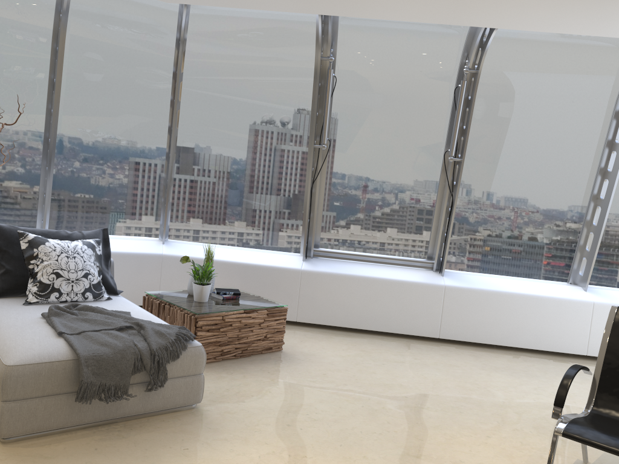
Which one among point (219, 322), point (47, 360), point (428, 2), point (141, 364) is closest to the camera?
point (47, 360)

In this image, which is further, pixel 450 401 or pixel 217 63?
pixel 217 63

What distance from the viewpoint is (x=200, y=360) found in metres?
3.38

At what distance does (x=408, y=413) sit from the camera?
370 cm

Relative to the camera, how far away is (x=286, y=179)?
6025 mm

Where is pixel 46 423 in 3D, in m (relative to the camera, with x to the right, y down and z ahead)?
(-1.40, 1.02, 2.84)

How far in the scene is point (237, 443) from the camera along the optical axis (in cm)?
301

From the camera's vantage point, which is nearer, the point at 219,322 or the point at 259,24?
the point at 219,322

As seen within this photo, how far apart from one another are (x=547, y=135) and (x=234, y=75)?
3346 mm

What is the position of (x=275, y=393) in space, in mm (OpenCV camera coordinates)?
(-240, 1151, 3832)

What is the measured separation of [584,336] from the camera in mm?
5621

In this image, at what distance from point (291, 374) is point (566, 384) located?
6.95ft

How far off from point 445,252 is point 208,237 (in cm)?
273

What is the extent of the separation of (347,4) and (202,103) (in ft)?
7.55

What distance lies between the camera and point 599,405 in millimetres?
2982

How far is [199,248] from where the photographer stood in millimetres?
6107

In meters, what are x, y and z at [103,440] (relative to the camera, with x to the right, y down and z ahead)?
(-1.11, 1.13, 2.89)

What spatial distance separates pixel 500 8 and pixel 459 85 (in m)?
1.44

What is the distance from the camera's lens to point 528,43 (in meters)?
5.14

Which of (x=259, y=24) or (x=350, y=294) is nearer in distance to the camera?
(x=259, y=24)

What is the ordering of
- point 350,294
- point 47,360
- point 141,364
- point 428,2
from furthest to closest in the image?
point 350,294, point 428,2, point 141,364, point 47,360

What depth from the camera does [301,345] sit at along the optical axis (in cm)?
513

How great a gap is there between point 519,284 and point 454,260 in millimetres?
742
